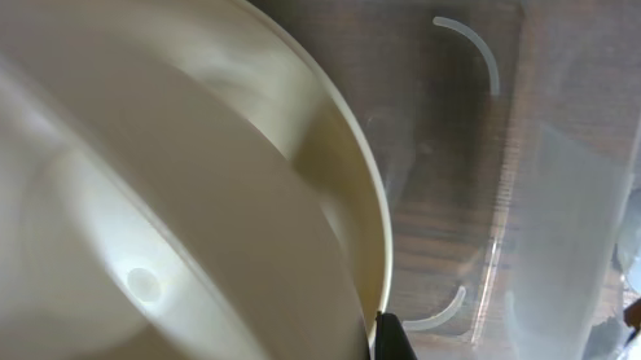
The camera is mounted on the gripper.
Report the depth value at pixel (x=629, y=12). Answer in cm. Approximately 14.6 centimeters.
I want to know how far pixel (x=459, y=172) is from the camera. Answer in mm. Approximately 180 millimeters.
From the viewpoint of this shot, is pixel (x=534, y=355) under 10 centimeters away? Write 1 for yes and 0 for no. 0
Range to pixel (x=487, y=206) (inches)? Approximately 7.1 inches.
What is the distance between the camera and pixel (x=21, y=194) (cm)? Approximately 12.2 centimeters.
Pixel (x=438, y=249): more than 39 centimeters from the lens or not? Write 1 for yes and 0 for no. 0
